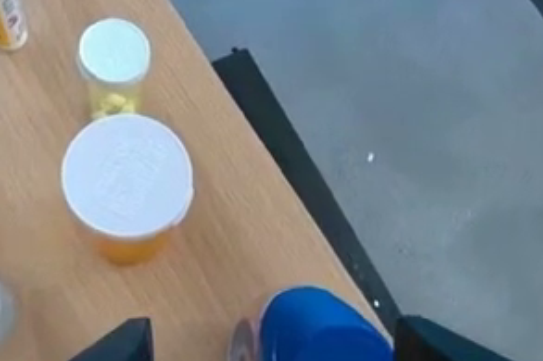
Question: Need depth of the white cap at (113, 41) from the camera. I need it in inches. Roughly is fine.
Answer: roughly 9 in

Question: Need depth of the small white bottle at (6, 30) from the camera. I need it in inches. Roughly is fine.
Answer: roughly 10 in

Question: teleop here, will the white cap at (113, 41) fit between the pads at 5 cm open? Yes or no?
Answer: yes

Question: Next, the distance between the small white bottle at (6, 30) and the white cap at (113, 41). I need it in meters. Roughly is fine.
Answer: roughly 0.07 m

